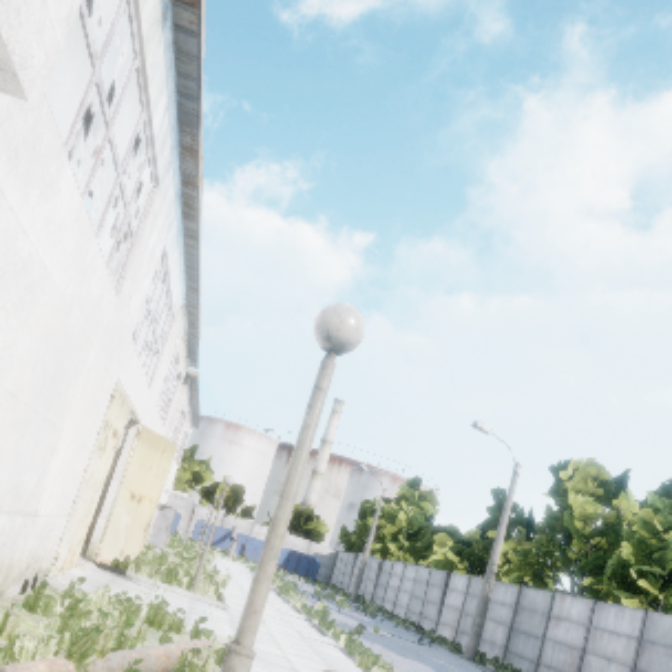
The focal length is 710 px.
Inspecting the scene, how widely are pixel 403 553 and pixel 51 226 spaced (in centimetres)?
5543

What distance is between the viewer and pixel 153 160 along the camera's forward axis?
433 inches

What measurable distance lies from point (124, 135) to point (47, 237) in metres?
6.50

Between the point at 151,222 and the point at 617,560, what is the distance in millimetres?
23422

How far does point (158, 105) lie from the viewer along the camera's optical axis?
10.0 metres

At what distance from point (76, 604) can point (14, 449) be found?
8.74ft

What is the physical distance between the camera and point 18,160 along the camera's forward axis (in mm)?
5642

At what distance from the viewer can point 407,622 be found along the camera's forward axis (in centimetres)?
3976

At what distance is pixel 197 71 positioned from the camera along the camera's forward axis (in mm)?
10300

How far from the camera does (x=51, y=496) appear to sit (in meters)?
10.4

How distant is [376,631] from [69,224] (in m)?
25.0

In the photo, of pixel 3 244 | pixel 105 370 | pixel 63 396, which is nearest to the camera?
pixel 3 244

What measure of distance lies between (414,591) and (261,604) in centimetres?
4354

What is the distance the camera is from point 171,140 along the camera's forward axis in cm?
1166

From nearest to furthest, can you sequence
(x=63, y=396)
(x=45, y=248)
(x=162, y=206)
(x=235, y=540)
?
(x=45, y=248)
(x=63, y=396)
(x=162, y=206)
(x=235, y=540)

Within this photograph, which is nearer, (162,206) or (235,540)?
(162,206)

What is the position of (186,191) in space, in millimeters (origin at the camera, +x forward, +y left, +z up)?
(13945, 3025, 2815)

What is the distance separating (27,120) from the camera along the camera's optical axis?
5610mm

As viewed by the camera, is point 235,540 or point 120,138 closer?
point 120,138

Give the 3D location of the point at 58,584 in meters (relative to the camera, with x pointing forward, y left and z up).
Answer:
(11.68, 4.99, -4.48)

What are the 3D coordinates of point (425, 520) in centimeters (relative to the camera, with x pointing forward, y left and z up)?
(5947, -689, -1540)

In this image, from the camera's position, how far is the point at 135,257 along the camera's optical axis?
37.9 ft
